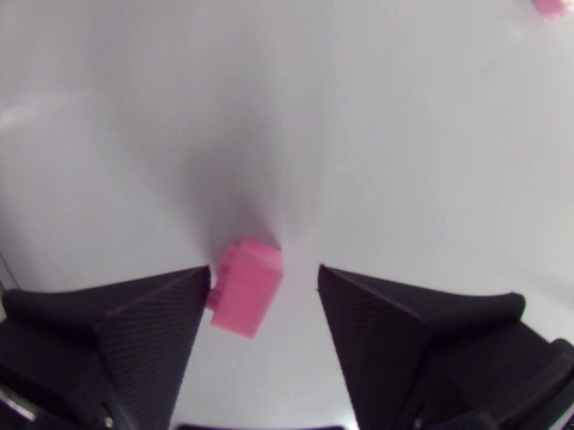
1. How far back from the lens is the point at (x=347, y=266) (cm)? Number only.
13.0
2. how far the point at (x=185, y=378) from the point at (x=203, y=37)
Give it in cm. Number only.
19.3
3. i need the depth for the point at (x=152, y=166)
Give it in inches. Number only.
4.6
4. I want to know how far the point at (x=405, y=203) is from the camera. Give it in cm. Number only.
12.6
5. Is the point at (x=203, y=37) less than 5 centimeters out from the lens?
no
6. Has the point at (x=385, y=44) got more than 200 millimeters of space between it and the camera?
no
